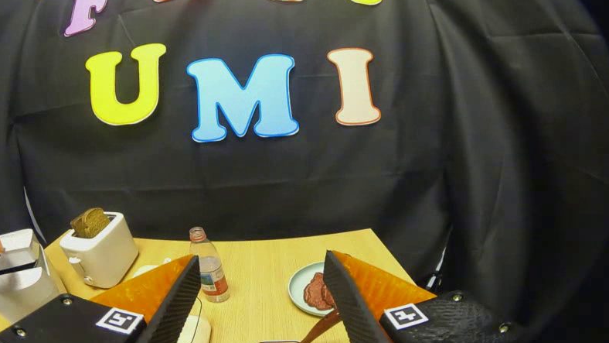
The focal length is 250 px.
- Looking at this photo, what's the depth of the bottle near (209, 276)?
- Approximately 44.3 cm.
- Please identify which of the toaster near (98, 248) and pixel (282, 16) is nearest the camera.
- The toaster near (98, 248) is closest.
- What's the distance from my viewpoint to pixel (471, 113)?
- I'd estimate 73.3 cm.
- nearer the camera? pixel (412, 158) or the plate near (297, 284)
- The plate near (297, 284), it seems.
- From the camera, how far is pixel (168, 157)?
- Somewhere near 74.2 cm.
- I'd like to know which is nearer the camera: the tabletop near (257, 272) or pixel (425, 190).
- Pretty sure it's the tabletop near (257, 272).
